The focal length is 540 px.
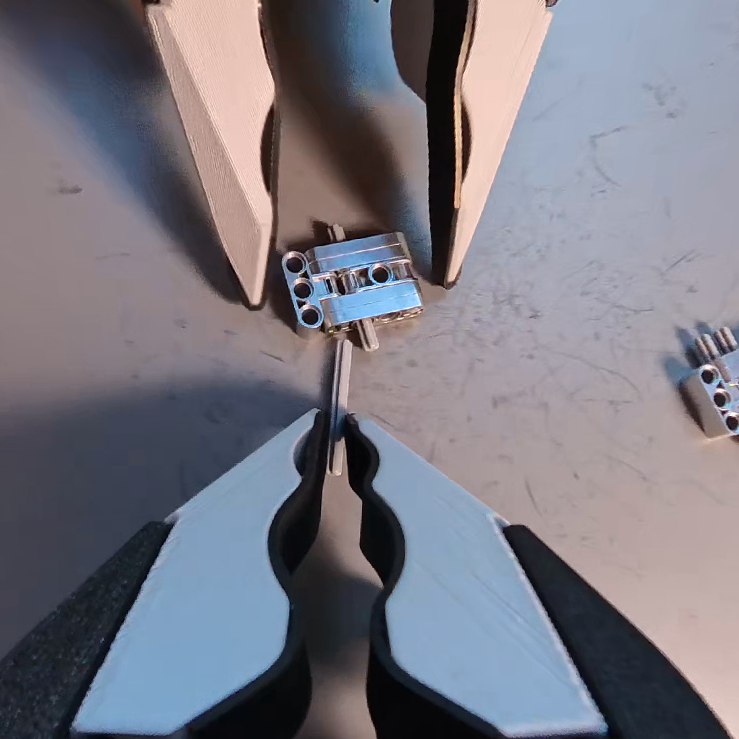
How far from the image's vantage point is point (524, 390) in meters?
0.170

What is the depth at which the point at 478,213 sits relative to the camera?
6.34 inches

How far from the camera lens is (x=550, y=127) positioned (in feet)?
0.681

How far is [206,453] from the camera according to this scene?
0.144 metres

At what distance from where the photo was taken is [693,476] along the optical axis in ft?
0.561

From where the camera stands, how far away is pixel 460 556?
3.38 inches

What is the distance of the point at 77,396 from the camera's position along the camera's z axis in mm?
143

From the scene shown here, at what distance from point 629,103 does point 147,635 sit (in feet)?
0.757

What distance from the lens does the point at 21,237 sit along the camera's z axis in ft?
0.512

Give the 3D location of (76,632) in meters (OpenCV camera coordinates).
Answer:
(-0.041, 0.037, 0.068)

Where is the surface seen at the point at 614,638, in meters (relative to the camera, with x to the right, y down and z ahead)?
(0.034, 0.038, 0.071)

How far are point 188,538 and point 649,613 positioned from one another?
0.450 feet

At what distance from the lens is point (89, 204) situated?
0.538 ft

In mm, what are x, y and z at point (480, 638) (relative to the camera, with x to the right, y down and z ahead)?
(16, 38, 70)
